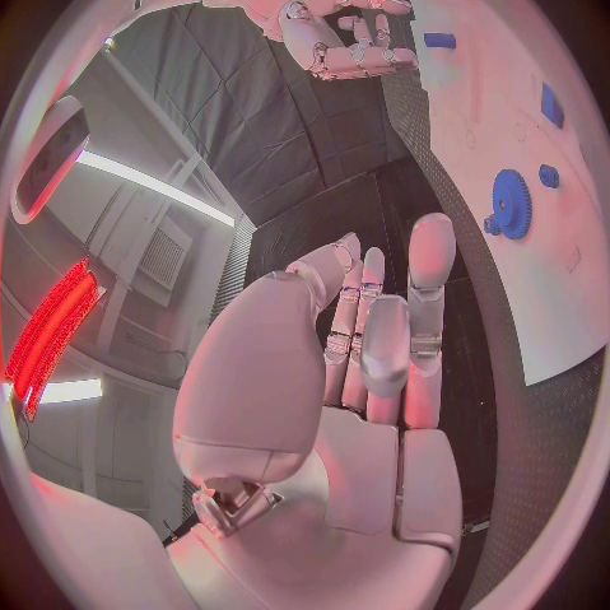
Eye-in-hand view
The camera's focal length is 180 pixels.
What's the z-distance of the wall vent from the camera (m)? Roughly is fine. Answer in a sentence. From the viewpoint of this photo, the wall vent is 1.36 metres away.
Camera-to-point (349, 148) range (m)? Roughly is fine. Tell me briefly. The distance from the camera to point (349, 148) is 0.84 metres.
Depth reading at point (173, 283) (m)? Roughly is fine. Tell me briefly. The scene depth at point (173, 283) is 1.45 metres.
